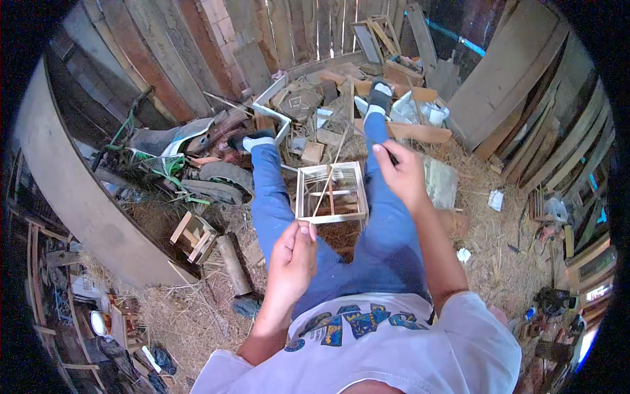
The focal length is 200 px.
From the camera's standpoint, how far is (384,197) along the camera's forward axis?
1.901ft

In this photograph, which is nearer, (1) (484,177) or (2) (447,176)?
(2) (447,176)

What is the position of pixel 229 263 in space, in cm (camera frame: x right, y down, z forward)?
(-41.4, 30.1, 86.5)

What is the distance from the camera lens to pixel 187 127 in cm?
59.4

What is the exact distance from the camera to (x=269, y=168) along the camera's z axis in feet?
2.754

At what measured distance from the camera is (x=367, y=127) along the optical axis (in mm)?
909

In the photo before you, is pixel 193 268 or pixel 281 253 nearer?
pixel 281 253

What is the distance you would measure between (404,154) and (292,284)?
0.279m

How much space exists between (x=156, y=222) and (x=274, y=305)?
105.7 centimetres

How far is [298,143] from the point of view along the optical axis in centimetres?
111.2

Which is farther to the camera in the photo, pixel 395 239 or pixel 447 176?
pixel 447 176

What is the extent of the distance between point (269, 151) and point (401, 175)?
73.4cm

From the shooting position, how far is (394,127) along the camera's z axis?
98.9 centimetres

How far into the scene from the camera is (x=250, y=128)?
1147mm

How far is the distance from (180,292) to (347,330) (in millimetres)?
1055

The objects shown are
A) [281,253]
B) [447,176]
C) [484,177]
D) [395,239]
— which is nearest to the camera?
[281,253]

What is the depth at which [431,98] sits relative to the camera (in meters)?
1.122

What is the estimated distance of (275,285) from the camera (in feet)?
0.854

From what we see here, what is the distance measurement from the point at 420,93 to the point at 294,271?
4.549 ft

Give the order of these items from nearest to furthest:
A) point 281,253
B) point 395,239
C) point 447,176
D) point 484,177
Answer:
1. point 281,253
2. point 395,239
3. point 447,176
4. point 484,177

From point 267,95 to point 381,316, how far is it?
1.238 metres

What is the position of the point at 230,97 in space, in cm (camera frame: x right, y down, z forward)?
(-61.0, -72.7, 120.9)

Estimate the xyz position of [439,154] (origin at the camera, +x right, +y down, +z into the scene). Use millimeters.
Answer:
(728, -269, 1002)
